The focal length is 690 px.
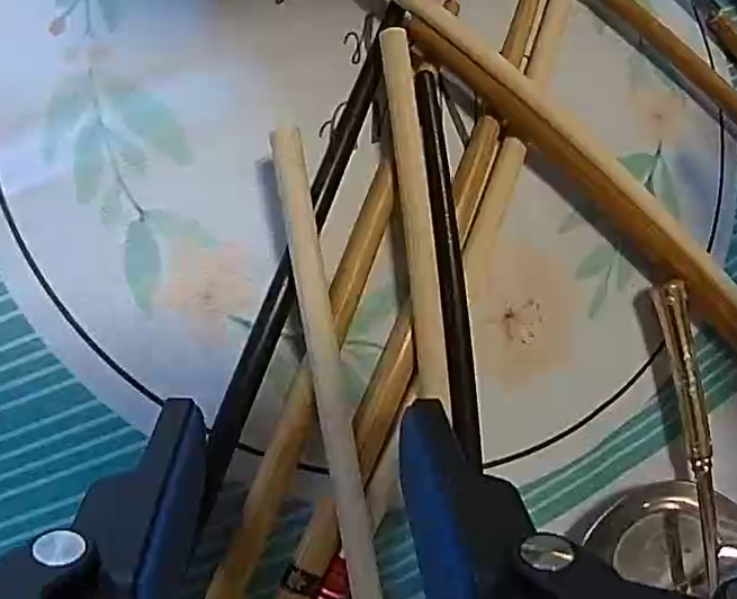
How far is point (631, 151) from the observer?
18.6 centimetres

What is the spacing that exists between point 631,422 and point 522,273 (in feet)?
0.172

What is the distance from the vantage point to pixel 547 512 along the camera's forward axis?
16.8cm

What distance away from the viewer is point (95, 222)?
0.156m

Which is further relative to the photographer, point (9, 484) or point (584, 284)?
point (584, 284)

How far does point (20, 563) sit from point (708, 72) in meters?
0.210

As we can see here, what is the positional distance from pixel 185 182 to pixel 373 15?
0.067 metres

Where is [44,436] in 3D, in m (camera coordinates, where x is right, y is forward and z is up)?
(-0.077, 0.151, -0.034)

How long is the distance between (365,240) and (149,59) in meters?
0.073

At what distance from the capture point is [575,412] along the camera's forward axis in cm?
17.3

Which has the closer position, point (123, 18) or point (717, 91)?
point (123, 18)

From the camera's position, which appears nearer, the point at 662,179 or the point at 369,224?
the point at 369,224

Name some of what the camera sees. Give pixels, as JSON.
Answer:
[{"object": "metal ladle", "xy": [668, 537]}]

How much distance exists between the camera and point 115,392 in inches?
6.12

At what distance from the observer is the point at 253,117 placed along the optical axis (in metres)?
0.165

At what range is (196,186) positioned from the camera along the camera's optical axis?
0.161m

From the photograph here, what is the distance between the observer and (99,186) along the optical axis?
0.512ft

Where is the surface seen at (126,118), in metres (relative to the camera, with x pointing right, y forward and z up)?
(-0.059, 0.158, 0.044)
